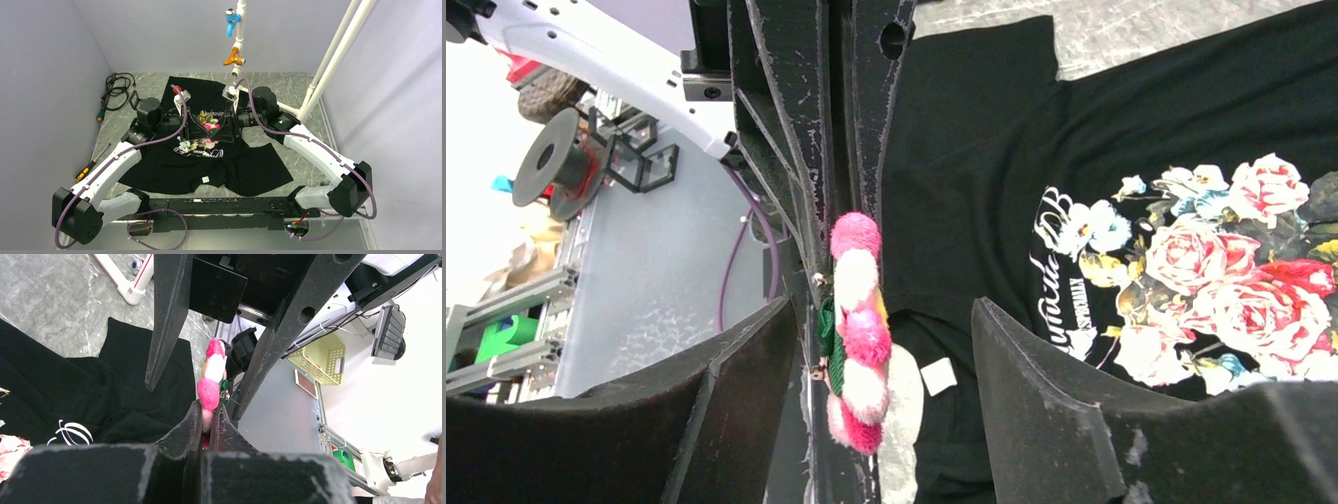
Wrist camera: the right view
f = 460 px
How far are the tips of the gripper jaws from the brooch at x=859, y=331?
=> 6.6 centimetres
